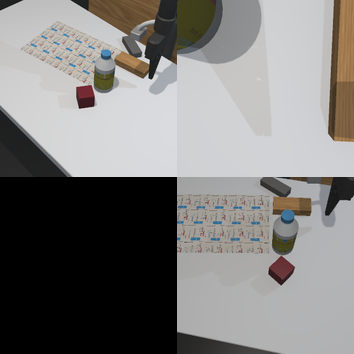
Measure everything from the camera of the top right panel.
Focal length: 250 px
Range to the spot at (188, 74)?
(A) 17.8 cm
(B) 1.9 cm
(C) 4.0 cm
(D) 8.4 cm
A
Range to the spot at (288, 101)?
(A) 10.1 cm
(B) 17.1 cm
B
What distance separates the spot at (194, 81) from the spot at (188, 74)?
0.6 cm
